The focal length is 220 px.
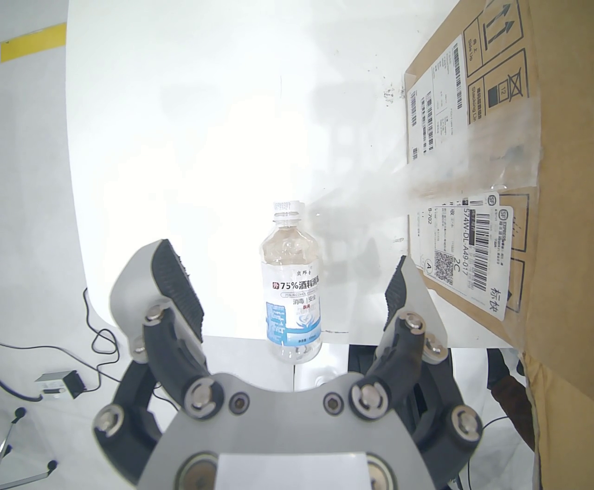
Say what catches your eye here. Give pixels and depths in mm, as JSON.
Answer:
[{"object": "blue-and-white label", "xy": [291, 288], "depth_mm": 229}]

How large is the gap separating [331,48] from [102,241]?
0.38 m

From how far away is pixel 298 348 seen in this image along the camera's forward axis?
0.24 metres

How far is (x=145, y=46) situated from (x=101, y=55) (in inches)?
2.47

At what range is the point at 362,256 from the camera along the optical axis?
0.921 ft

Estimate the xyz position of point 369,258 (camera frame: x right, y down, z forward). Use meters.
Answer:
(0.103, 0.014, 0.281)

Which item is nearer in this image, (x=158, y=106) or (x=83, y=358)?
(x=158, y=106)

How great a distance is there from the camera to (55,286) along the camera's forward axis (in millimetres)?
1017

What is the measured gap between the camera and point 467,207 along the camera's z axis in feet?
0.52

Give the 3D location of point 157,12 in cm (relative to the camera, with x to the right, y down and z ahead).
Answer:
(-15.6, -28.1, 23.8)

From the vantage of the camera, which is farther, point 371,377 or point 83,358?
point 83,358

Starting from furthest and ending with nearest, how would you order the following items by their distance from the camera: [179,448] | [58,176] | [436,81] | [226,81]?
1. [58,176]
2. [226,81]
3. [436,81]
4. [179,448]

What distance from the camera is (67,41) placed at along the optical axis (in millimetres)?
247

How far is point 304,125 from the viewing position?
255 mm

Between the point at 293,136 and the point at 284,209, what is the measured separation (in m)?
0.10

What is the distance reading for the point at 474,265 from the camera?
0.16 metres

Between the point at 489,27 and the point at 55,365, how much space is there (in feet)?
6.08

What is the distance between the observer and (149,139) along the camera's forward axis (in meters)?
0.27
